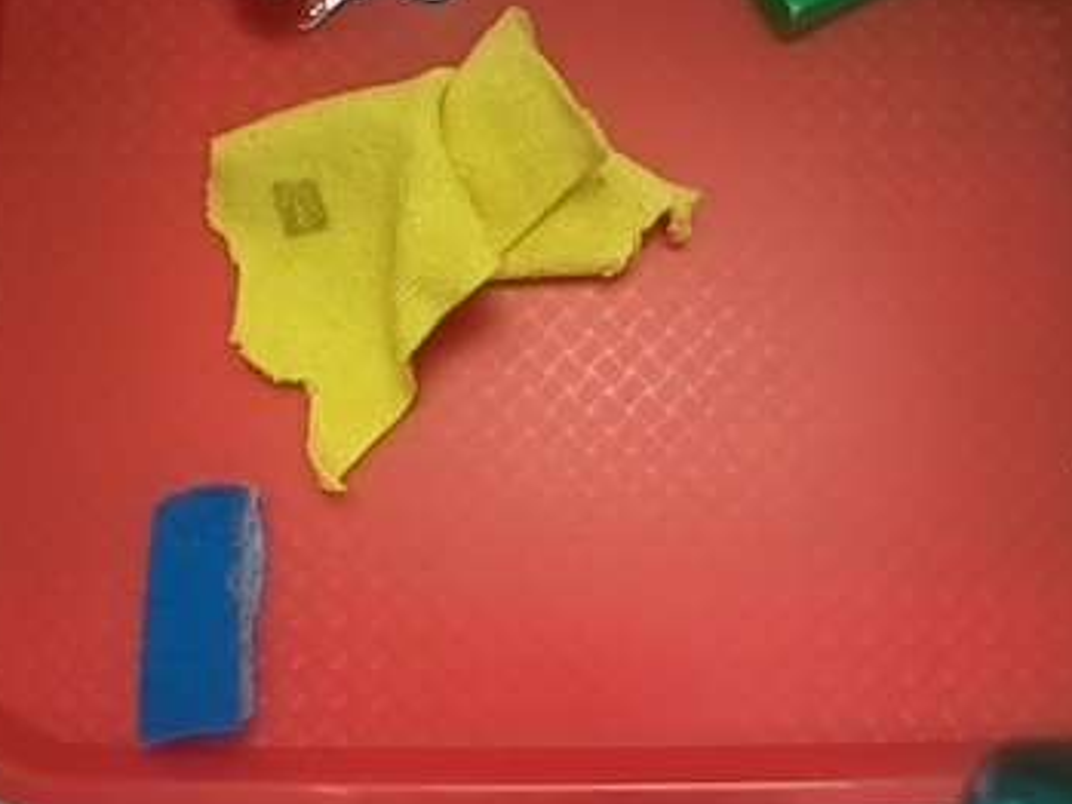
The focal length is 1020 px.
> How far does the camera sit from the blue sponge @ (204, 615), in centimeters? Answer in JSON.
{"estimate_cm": 29}
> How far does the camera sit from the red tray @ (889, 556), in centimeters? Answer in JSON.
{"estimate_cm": 31}
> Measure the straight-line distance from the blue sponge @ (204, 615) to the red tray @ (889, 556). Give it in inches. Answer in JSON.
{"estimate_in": 8}
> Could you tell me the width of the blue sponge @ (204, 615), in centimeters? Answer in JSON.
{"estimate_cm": 3}
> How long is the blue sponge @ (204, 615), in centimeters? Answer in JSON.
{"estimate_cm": 7}
